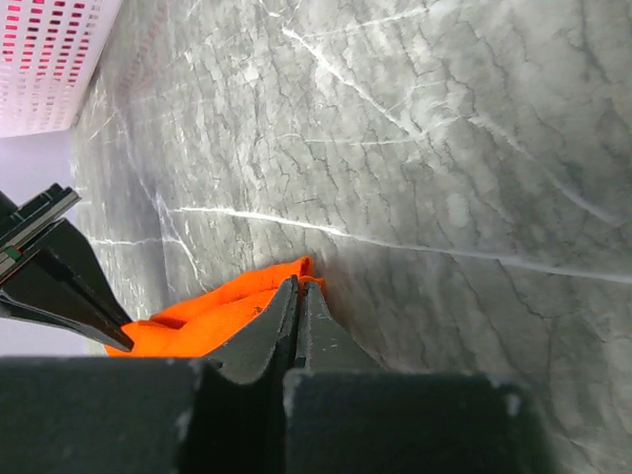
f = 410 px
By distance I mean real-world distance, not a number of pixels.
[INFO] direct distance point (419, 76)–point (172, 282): 21.4 cm
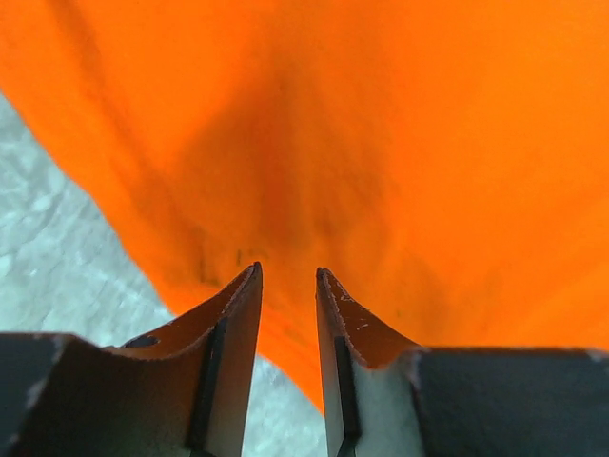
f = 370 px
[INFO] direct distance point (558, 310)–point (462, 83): 14.2 cm
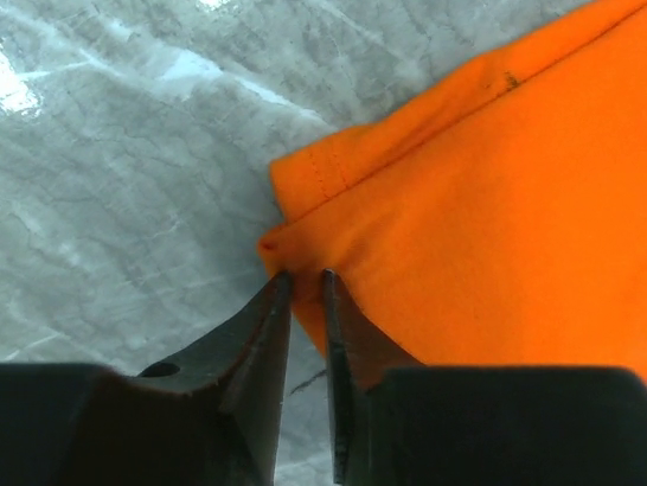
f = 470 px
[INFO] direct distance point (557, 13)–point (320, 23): 8.0 cm
